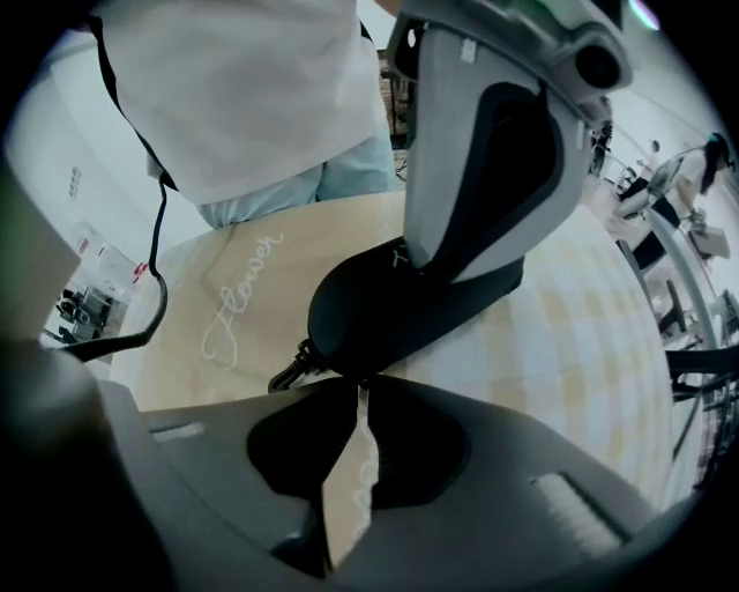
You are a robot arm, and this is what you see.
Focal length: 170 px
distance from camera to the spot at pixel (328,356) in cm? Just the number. 8.5
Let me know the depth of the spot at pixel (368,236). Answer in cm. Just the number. 17.9
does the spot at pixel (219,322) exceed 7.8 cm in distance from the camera yes
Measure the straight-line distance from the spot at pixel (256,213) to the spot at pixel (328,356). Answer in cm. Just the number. 26.1
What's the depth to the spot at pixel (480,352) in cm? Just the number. 10.9
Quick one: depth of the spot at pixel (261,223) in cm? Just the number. 22.1
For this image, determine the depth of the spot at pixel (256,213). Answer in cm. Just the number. 23.1
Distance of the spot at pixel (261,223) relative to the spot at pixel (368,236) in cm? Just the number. 16.6
